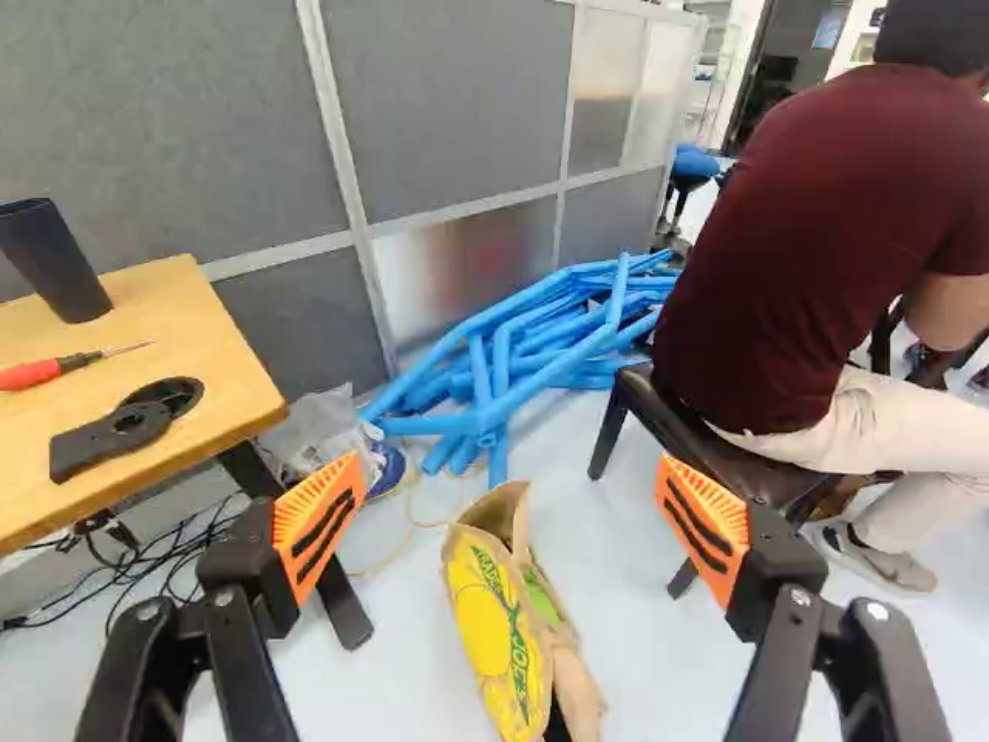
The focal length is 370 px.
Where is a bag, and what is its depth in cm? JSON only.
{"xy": [513, 622], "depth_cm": 69.6}
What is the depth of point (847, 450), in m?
0.64
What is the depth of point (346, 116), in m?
0.86
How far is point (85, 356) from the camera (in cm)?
47.2
